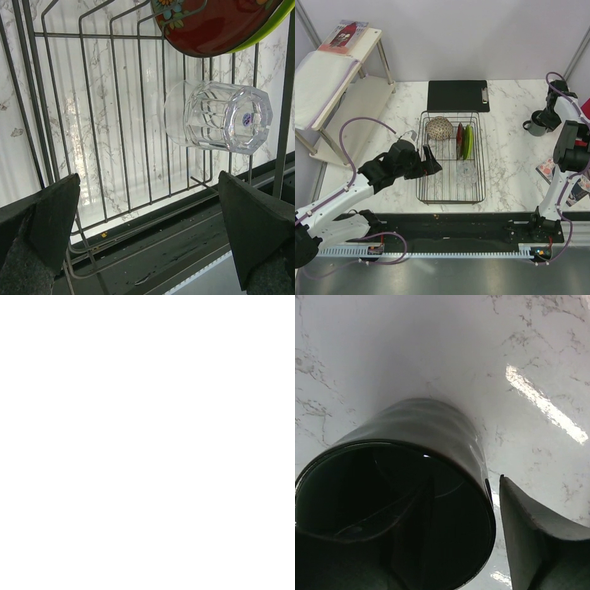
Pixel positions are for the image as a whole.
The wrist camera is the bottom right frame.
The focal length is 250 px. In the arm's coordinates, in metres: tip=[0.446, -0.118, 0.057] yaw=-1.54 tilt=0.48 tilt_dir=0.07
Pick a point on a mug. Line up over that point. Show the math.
Mug: at (414, 459)
Going straight down, the gripper lands at: (468, 453)
Gap right in the picture ≈ -0.040 m
Gap up in the picture ≈ -0.002 m
Picture right, in the arm's axes = (cos(yaw), sin(yaw)) = (cos(-1.54), sin(-1.54)) = (0.031, -1.000)
Picture up, in the arm's axes = (-sin(yaw), cos(yaw)) = (1.000, 0.031)
Move = gap right × picture right + gap up × picture up = -0.040 × (0.031, -1.000) + (-0.002) × (1.000, 0.031) = (-0.003, 0.040) m
Goal = tip + move = (0.446, -0.118) + (-0.003, 0.040) = (0.443, -0.078) m
Length of the move = √((-0.003)² + 0.040²) = 0.040 m
Lined up to begin with (within 0.02 m)? 0.040 ≥ 0.02, so no
